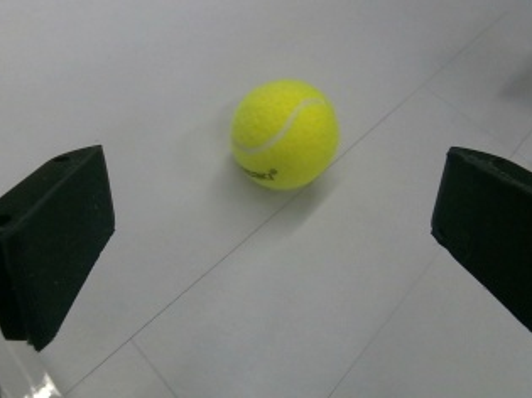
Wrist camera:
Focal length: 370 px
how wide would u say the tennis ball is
~0.063 m.

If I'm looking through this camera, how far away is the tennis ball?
~0.196 m.

